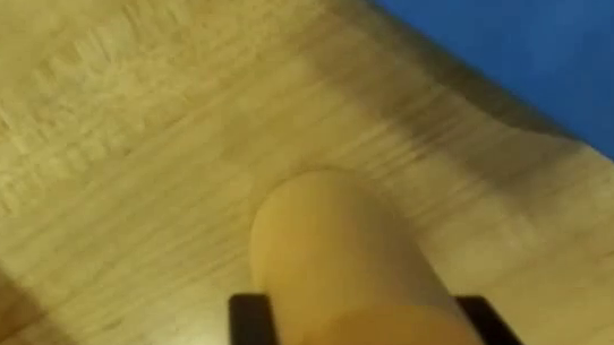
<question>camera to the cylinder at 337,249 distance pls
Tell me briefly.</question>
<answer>Close to 6.4 inches.</answer>
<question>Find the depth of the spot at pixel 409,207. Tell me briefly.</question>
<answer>8.3 inches, roughly.</answer>
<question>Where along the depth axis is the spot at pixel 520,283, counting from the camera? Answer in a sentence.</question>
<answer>I'd say 8.6 inches.</answer>
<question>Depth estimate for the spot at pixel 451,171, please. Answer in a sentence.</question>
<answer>It's about 8.2 inches away.</answer>
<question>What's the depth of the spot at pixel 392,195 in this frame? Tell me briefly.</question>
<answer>Roughly 8.2 inches.</answer>
